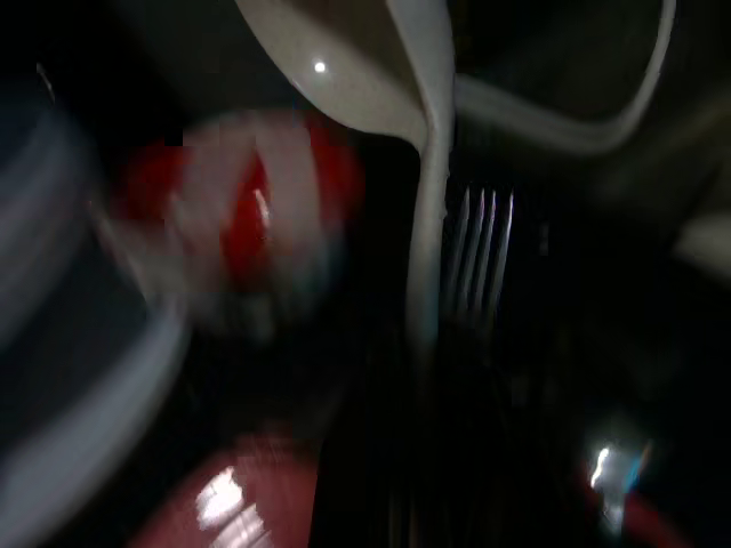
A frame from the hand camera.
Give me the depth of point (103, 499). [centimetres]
Somewhere near 21.2 centimetres.
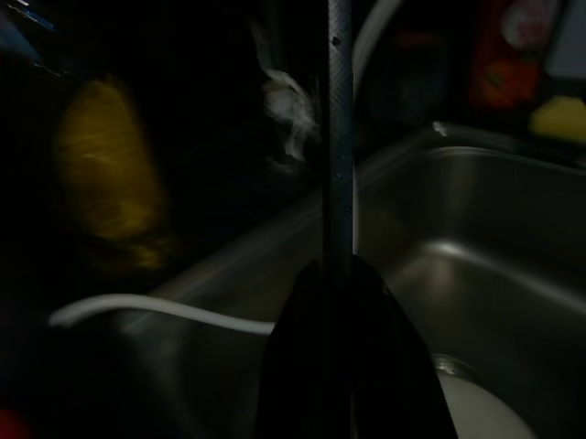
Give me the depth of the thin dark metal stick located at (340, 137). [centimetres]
Somewhere near 8.6 centimetres.
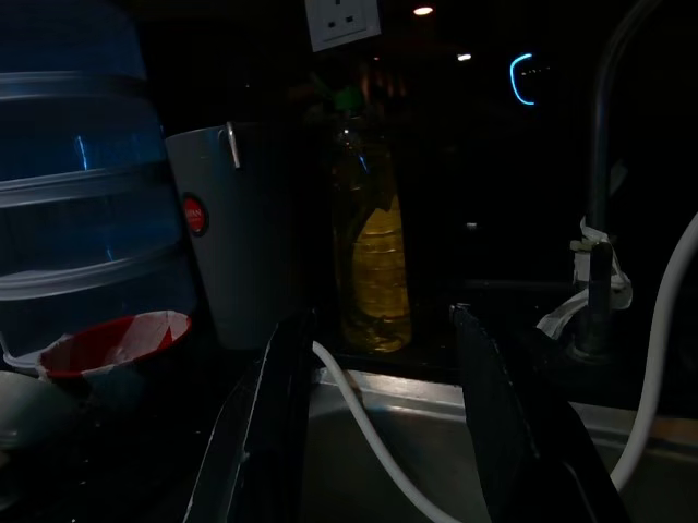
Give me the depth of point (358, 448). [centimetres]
Somewhere near 42.0 centimetres.
